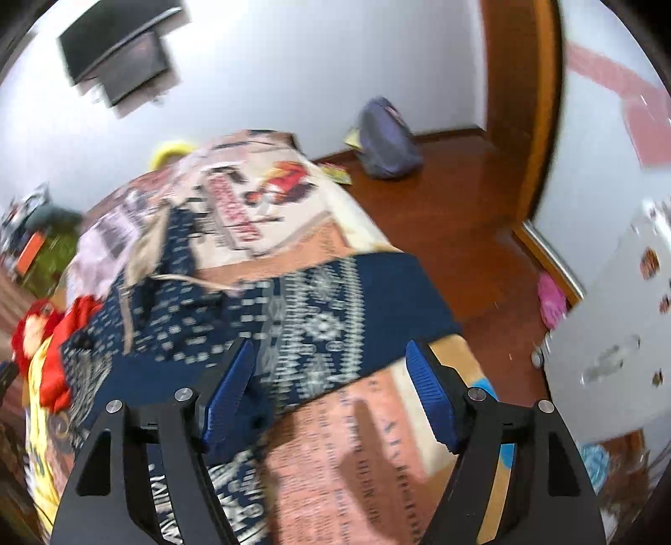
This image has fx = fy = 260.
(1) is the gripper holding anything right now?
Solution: No, the jaws are open and empty
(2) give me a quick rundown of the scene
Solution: It's a home room with a bed or similar surface covered in a printed spread, with a patterned navy garment lying on top and red and yellow items off to the left. Behind it are a pale wall with dark panels mounted on it, a reddish-brown floor with a bag by the wall, and a wooden door frame. Two black gripper fingers with blue pads reach in from the bottom.
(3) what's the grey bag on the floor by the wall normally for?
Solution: Carrying belongings
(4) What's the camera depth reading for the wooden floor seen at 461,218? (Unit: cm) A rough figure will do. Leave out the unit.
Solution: 102
